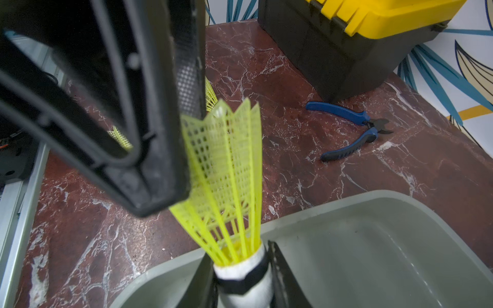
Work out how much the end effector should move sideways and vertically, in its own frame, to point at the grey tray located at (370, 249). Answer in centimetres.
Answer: Right by 16.1 centimetres and down by 11.3 centimetres
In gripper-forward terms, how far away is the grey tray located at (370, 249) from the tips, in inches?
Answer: 3.3 inches
